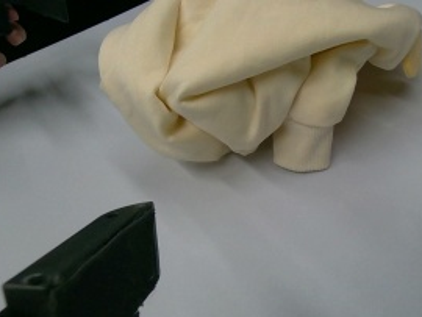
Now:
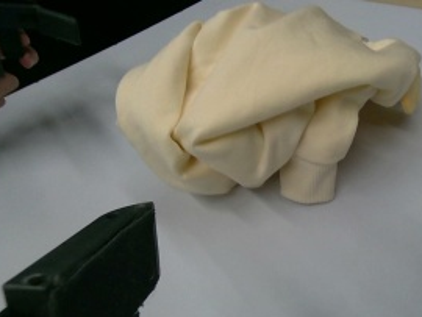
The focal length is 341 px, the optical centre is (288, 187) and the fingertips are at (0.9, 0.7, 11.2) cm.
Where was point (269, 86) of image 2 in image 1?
[261, 39]
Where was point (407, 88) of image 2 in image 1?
[408, 48]
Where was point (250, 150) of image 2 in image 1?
[241, 110]
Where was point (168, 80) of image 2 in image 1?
[153, 36]
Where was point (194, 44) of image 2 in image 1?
[183, 0]
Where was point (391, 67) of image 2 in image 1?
[392, 23]
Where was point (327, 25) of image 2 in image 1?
out of view
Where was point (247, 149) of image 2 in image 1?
[237, 108]
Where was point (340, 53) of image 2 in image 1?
[338, 5]
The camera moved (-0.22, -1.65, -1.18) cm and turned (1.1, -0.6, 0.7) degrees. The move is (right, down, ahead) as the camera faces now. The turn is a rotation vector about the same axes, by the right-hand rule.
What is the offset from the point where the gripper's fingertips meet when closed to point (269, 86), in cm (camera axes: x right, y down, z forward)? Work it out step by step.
In image 1: (261, 39)
Lens distortion: small
Corrected for the turn = (261, 39) rotated by (-1.1, 0.6, -0.7) degrees = (263, 47)
Shift in y = 47 - 86 = -39 px
Pixels from centre = 47 - 187 = -140 px
Depth = (focal length * move down - pixels from centre * move ahead) / shift = (341 * (-1.65) - (-140) * (-1.18)) / (-39) = (-562.65 - 165.2) / (-39) = -727.85 / (-39) = 18.7 cm
Right of the camera = (x - centre x) * depth / focal length = (269 - 288) * 18.7 / 341 = -1.0 cm
Down from the camera = (y - centre y) * depth / focal length = (86 - 187) * 18.7 / 341 = -5.5 cm
Offset = (right, down, depth) - fingertips = (-1.0, -5.5, 18.7) - (0.9, 0.7, 11.2) = (-1.9, -6.2, 7.5) cm
Between the fingers? no
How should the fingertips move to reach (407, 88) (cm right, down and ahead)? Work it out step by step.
In image 1: (408, 48)
Lens distortion: small
Corrected for the turn = (408, 48) rotated by (-1.1, 0.6, -0.7) degrees = (409, 54)
Shift in y = 54 - 88 = -34 px
Pixels from centre = 54 - 187 = -133 px
Depth = (focal length * move down - pixels from centre * move ahead) / shift = (341 * (-1.65) - (-133) * (-1.18)) / (-34) = (-562.65 - 156.94) / (-34) = -719.59 / (-34) = 21.2 cm
Right of the camera = (x - centre x) * depth / focal length = (407 - 288) * 21.2 / 341 = 7.4 cm
Down from the camera = (y - centre y) * depth / focal length = (88 - 187) * 21.2 / 341 = -6.2 cm
Offset = (right, down, depth) - fingertips = (7.4, -6.2, 21.2) - (0.9, 0.7, 11.2) = (6.5, -6.9, 10.0) cm
Between the fingers? no
